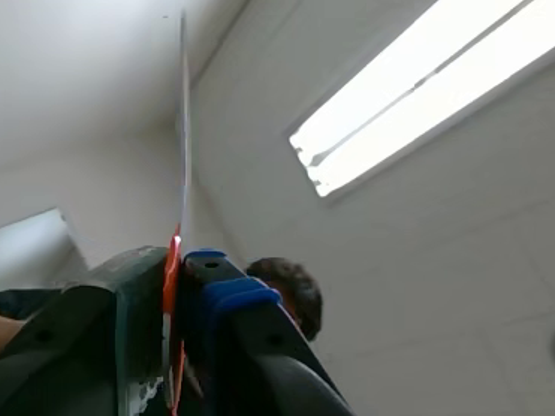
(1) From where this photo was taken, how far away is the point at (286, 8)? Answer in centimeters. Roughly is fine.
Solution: approx. 197 cm
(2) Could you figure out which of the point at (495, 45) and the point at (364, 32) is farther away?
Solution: the point at (364, 32)
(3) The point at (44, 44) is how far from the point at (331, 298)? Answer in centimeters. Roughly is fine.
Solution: approx. 136 cm
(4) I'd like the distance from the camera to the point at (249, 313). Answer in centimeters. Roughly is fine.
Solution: approx. 10 cm
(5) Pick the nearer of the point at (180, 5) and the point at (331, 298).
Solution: the point at (180, 5)
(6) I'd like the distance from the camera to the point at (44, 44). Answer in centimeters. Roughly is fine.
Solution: approx. 166 cm
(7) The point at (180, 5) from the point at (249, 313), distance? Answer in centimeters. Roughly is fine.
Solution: approx. 189 cm
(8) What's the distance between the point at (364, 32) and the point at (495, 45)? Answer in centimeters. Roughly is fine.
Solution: approx. 40 cm
